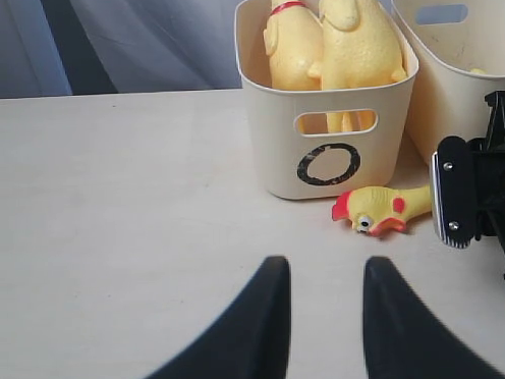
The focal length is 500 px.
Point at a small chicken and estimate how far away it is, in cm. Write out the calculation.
Pixel: (376, 210)
Edge pixels: (381, 187), (382, 234)
Size in the image = sqrt((382 - 381)^2 + (234 - 187)^2) = 47 px
Real size: about 4.7 cm
Depth = focal length * real size / size in the image = 500 * 4.7 / 47 = 50.0 cm
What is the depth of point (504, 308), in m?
0.442
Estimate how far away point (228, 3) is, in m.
0.821
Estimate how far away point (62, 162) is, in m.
0.589
